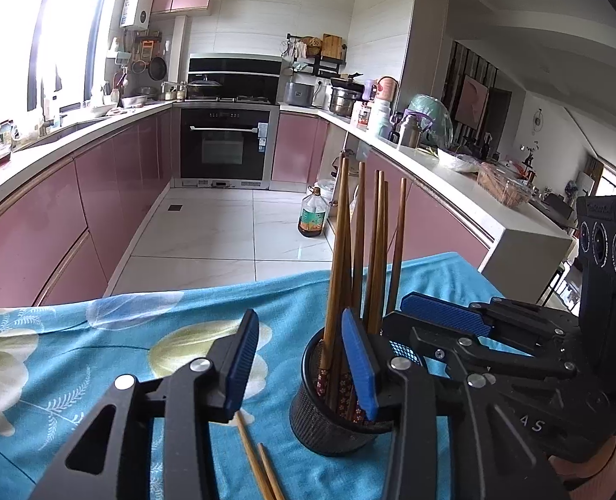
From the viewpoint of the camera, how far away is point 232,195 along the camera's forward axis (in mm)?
2147

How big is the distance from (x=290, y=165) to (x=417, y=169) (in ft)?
5.225

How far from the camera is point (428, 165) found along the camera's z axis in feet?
2.658

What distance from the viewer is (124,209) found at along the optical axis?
114.7 cm

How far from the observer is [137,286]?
113.0 centimetres

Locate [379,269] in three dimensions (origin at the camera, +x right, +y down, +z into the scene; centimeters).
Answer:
(5.0, 1.4, 17.9)

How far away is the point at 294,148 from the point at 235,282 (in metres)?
1.336

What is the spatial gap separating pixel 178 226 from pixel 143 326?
158.0 centimetres

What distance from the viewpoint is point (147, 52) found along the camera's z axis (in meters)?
1.542

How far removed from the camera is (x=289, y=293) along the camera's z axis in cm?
32.0

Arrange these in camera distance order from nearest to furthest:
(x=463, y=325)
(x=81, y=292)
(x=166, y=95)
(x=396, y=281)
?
(x=463, y=325)
(x=396, y=281)
(x=81, y=292)
(x=166, y=95)

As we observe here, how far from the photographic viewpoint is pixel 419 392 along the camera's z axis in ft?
0.206

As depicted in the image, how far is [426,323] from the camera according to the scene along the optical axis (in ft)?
0.395

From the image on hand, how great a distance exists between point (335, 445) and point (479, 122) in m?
4.081

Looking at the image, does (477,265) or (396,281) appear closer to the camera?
(396,281)

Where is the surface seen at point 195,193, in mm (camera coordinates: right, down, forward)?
(-967, -490, 2077)

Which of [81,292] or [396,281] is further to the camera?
[81,292]

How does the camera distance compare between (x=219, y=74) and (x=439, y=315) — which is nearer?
(x=439, y=315)

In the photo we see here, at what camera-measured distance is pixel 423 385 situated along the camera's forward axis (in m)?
0.065

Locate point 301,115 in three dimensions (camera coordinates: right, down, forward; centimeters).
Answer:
(-4.4, -110.3, 195.7)

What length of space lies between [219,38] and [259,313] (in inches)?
106.36

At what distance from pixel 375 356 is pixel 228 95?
2.540 m

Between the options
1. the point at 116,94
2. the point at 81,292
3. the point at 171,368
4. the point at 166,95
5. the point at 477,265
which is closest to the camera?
the point at 171,368
